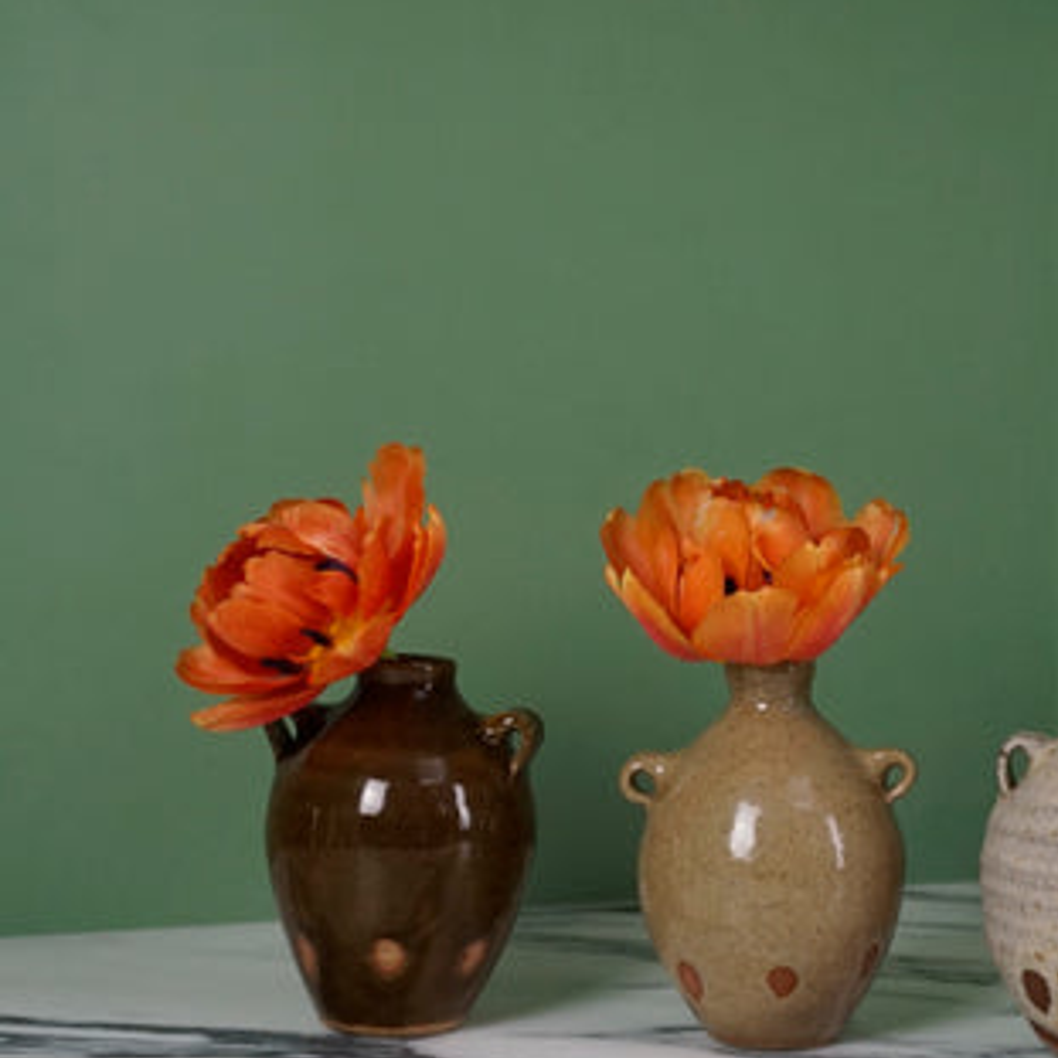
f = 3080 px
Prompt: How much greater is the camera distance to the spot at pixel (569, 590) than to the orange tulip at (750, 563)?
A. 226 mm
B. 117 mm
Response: A. 226 mm

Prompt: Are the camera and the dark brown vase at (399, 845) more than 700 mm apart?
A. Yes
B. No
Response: A. Yes

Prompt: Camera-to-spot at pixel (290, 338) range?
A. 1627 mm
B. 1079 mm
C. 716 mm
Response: B. 1079 mm

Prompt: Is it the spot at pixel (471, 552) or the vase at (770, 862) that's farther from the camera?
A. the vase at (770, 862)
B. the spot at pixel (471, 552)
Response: B. the spot at pixel (471, 552)

